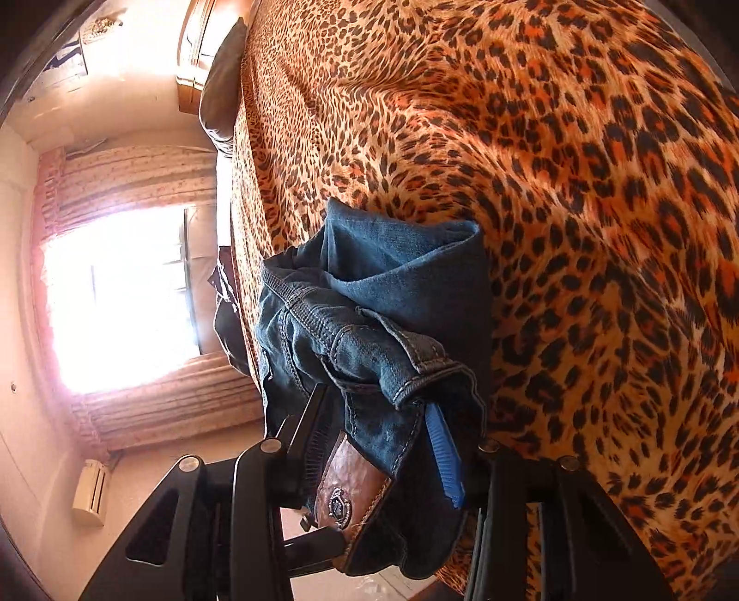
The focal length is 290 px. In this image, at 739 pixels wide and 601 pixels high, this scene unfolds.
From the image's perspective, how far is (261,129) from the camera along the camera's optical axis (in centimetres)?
33.1

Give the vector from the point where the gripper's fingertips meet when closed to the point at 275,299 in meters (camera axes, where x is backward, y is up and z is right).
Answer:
(-0.035, 0.048, -0.064)

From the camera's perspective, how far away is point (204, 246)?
2182mm

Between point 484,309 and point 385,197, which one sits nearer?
point 484,309

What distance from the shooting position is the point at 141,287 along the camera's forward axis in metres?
1.902

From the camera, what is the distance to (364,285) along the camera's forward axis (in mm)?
117

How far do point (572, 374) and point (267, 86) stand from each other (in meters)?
0.486

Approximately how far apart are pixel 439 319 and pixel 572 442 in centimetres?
7.8

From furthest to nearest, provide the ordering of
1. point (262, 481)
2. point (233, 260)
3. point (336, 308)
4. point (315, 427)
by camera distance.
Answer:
point (233, 260)
point (336, 308)
point (315, 427)
point (262, 481)

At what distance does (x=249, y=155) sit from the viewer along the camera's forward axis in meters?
0.391

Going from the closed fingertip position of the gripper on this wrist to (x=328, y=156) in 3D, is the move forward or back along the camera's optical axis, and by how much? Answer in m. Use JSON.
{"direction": "forward", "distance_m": 0.069}

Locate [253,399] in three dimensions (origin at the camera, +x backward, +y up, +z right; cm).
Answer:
(-260.9, -82.7, -126.2)

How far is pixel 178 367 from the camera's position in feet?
7.098

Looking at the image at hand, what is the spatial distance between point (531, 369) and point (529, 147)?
0.087 meters

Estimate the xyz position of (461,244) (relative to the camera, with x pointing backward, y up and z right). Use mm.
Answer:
(-93, 25, 29)

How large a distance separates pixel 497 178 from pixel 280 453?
12.7 centimetres

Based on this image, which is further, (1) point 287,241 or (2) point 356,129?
(1) point 287,241

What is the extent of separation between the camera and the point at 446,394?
0.093 m

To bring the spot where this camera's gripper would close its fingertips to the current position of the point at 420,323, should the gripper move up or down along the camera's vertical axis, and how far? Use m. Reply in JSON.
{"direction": "up", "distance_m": 0.034}

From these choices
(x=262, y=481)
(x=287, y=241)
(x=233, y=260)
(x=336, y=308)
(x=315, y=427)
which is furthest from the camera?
(x=233, y=260)

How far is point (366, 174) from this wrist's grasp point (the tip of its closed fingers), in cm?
13.0

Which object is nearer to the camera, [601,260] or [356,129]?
[601,260]

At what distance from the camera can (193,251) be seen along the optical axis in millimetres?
2144

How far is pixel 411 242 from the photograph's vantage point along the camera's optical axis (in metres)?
0.112

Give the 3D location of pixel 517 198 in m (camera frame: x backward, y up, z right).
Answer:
(-0.095, 0.047, 0.055)

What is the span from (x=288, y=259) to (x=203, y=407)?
2.718 meters

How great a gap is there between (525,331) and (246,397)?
291.8 centimetres
